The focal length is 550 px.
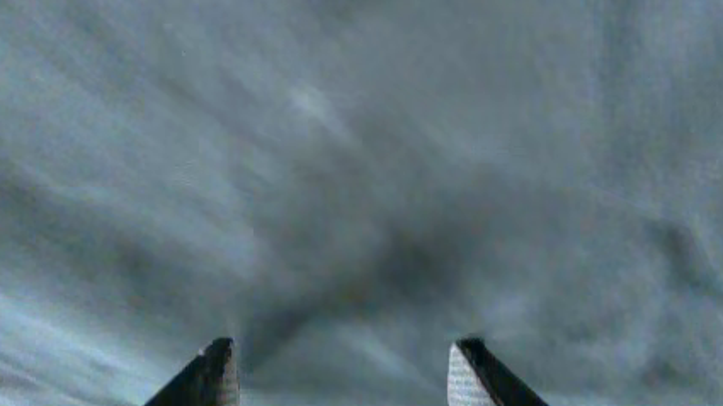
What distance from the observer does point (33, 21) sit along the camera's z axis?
0.08m

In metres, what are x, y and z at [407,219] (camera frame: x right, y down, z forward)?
(0.007, 0.002, 0.080)

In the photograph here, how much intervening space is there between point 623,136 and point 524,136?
11mm

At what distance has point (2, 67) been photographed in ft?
0.27

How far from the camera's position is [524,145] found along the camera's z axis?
0.07 metres

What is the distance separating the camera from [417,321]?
9.2cm

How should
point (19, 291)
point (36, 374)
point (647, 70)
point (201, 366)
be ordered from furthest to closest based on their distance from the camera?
point (36, 374), point (19, 291), point (201, 366), point (647, 70)

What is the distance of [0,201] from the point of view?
0.10m

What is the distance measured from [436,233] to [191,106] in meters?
0.04

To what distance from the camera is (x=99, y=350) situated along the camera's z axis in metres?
0.13

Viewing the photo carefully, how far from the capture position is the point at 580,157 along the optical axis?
0.222ft

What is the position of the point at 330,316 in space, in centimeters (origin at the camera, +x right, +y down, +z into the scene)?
(-0.5, 2.0, 9.7)

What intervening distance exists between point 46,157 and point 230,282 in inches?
1.49

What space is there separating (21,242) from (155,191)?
0.128ft

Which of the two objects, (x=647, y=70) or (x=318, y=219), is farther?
(x=318, y=219)

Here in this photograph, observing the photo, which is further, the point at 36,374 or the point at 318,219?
the point at 36,374

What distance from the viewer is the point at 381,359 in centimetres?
10.0

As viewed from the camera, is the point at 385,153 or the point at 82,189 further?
the point at 82,189

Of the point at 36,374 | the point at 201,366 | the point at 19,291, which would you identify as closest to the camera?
the point at 201,366

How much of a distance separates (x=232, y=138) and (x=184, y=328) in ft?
0.17

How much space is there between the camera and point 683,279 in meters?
0.07

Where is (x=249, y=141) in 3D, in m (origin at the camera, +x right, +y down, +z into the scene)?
(-0.016, -0.009, 0.079)
